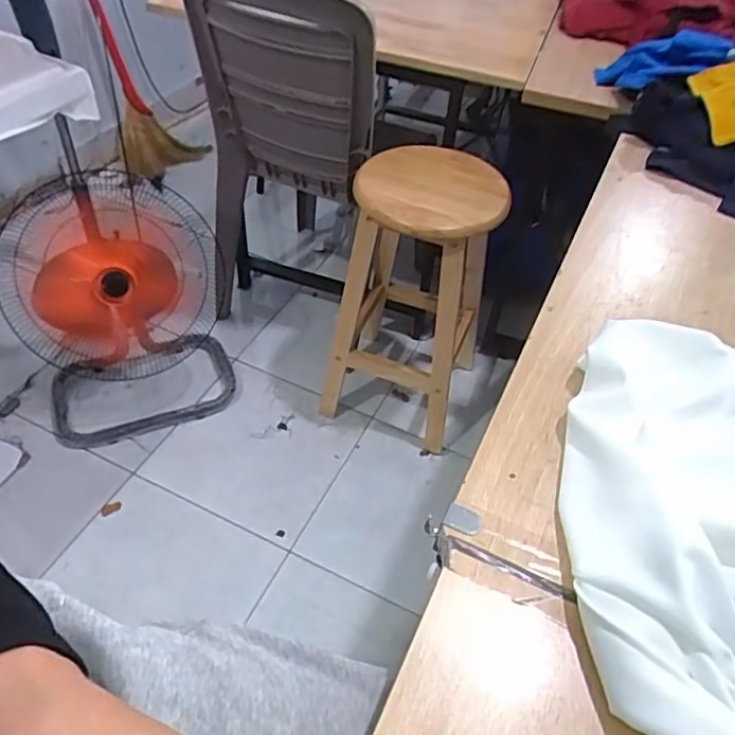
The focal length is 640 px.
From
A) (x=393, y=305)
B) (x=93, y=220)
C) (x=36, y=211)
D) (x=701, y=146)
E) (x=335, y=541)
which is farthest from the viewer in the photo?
(x=36, y=211)

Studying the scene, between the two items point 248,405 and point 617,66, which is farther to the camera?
point 248,405

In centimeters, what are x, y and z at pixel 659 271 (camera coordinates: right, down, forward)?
(34.0, -11.2, 74.3)

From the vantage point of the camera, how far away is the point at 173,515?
4.698 feet

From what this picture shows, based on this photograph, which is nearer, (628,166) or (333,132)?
(628,166)

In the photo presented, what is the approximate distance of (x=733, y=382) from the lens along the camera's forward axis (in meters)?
0.555

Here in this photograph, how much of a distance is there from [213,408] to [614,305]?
115.6cm

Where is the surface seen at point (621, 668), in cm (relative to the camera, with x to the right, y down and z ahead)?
(16.2, 19.3, 40.7)

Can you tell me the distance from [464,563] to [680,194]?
66.3cm

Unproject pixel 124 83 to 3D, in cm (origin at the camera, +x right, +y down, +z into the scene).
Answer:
(-90.8, -106.3, 238.1)

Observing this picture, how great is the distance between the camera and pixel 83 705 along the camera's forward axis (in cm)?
19.6

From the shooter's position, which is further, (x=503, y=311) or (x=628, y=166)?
(x=503, y=311)

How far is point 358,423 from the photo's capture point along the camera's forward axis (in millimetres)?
1624

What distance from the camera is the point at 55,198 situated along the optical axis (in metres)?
2.125

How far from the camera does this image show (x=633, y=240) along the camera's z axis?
0.787m

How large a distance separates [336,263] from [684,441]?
176.0cm

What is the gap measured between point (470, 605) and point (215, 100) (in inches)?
53.85

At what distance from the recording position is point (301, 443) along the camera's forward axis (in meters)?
1.583

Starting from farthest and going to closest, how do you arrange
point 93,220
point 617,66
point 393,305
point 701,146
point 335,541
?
point 393,305
point 93,220
point 335,541
point 617,66
point 701,146

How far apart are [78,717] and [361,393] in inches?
59.25

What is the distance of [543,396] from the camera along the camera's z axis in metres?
0.606

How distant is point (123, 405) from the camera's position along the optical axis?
5.384ft

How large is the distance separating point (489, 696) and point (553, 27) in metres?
1.414
